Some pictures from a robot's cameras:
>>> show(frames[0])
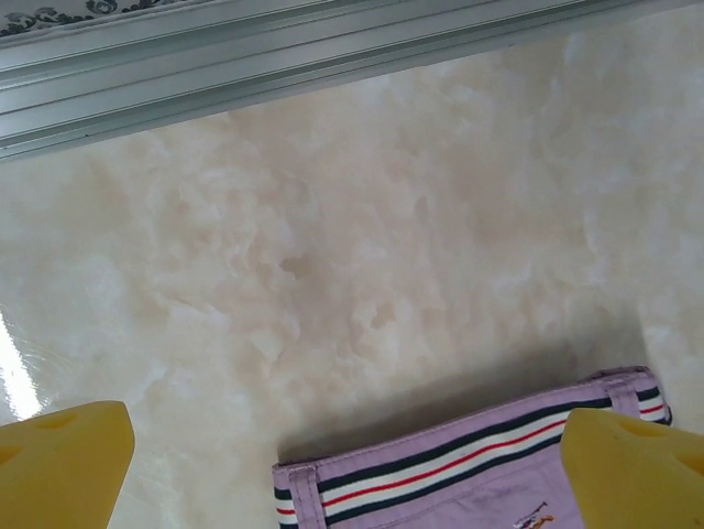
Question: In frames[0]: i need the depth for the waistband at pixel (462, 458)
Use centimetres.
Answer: 20.1

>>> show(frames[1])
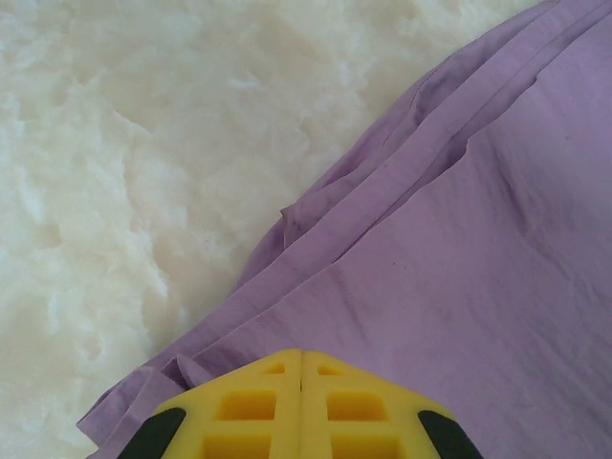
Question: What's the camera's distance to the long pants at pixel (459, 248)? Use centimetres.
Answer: 19.3

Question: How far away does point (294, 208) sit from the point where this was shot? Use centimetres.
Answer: 18.9

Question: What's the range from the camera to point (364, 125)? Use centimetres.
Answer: 21.7

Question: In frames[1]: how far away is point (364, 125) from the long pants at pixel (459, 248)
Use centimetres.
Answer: 8.6

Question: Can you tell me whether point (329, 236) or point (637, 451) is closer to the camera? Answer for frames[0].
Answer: point (637, 451)

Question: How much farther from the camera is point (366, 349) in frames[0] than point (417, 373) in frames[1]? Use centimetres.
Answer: 2.9

